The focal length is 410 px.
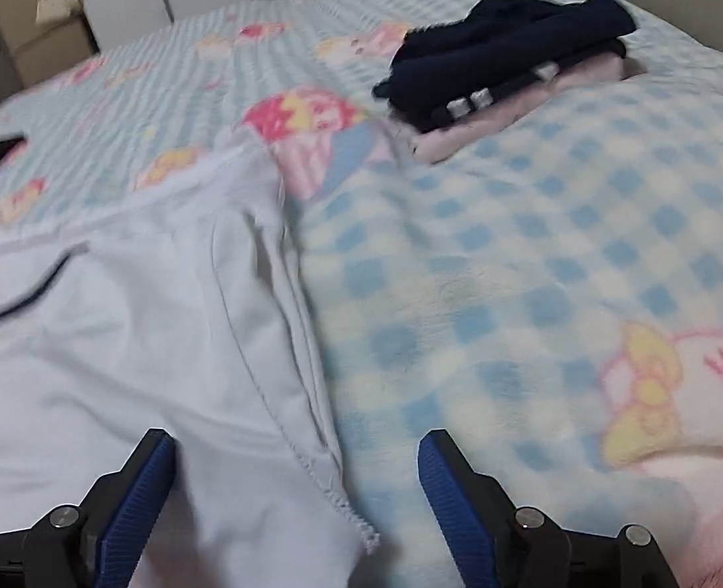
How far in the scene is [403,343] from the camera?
0.14m

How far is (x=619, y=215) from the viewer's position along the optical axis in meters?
0.16

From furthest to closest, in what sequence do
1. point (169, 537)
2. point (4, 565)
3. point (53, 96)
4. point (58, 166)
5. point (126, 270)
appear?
1. point (53, 96)
2. point (58, 166)
3. point (126, 270)
4. point (169, 537)
5. point (4, 565)

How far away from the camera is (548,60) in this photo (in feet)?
0.73

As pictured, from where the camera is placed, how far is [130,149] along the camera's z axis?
0.34 meters

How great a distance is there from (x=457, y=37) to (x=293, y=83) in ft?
0.66

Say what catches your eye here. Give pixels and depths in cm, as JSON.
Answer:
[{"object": "bed", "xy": [496, 306], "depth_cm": 14.4}, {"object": "white shirt", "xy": [44, 401], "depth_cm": 12.5}]

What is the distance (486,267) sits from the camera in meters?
0.16

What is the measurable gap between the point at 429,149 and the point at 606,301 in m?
0.15

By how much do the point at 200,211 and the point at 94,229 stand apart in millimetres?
100

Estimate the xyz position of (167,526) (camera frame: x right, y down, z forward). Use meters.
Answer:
(-0.051, 0.063, 0.089)

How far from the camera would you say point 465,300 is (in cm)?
14.7

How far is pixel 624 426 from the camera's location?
107mm

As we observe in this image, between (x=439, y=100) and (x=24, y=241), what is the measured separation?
0.32m

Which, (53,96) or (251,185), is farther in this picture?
(53,96)

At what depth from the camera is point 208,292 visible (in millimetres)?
152

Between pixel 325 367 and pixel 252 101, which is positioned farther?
pixel 252 101

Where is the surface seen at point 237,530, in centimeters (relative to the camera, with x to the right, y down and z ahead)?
(-3.0, 6.1, 9.0)
